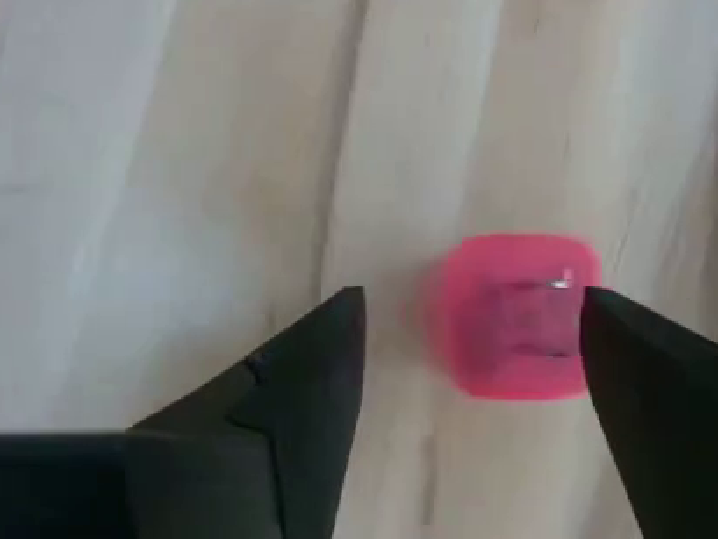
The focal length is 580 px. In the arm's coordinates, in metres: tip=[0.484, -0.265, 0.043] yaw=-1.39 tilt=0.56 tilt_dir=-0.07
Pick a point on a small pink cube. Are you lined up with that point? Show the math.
Small pink cube: at (513, 278)
Going straight down, the gripper lands at: (454, 317)
Offset right in the picture ≈ 0.014 m
Offset up in the picture ≈ 0.010 m
Picture right, in the arm's axes = (cos(yaw), sin(yaw)) = (cos(-1.39), sin(-1.39)) = (0.180, -0.984)
Picture up, in the arm's axes = (-sin(yaw), cos(yaw)) = (0.984, 0.180)
Move = offset right · picture right + offset up · picture up = 0.014 · (0.180, -0.984) + 0.010 · (0.984, 0.180) = (0.012, -0.012) m
Goal = tip + move = (0.484, -0.265) + (0.012, -0.012) = (0.496, -0.277) m
Length of the move = √(0.012² + (-0.012)²) = 0.017 m
Lined up (within 0.02 m)? 0.017 < 0.02, so yes
